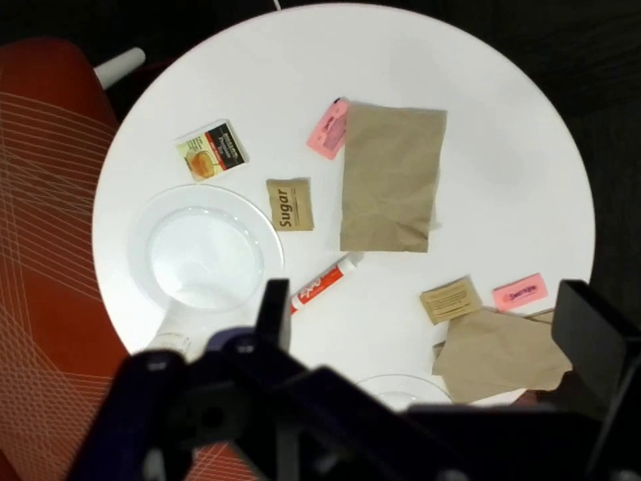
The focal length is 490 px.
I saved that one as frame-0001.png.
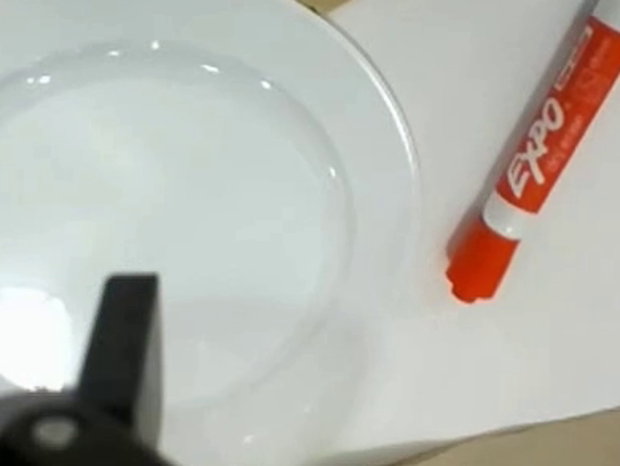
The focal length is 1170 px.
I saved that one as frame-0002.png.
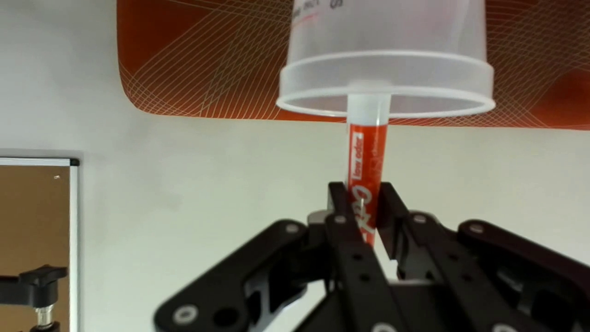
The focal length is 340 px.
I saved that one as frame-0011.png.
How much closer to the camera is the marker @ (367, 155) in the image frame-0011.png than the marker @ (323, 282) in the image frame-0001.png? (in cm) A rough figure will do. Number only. 45
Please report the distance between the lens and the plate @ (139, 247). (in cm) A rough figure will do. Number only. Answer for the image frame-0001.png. 58
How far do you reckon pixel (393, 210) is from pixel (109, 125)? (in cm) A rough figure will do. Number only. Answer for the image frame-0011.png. 100
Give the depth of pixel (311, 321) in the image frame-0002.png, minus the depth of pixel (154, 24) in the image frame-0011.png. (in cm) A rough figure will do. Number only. -40
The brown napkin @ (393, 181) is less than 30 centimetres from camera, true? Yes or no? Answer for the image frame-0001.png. no
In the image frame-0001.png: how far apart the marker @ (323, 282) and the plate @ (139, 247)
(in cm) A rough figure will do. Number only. 22
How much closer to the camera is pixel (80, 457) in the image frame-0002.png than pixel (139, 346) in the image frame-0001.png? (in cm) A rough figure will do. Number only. 52
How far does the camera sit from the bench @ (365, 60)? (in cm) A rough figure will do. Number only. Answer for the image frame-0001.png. 51
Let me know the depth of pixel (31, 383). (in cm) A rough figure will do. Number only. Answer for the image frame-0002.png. 39
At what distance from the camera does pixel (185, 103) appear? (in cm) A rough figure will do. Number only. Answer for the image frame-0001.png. 53
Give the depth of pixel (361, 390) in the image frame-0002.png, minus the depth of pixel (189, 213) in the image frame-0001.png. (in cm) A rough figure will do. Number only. -14
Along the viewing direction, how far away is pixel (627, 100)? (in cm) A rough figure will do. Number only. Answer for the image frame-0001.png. 130
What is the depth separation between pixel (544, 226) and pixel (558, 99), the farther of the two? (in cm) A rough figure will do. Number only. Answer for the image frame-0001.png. 72
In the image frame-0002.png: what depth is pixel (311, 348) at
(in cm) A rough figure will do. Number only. 41
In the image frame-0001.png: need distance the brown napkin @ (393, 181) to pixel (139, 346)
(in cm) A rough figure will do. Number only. 38
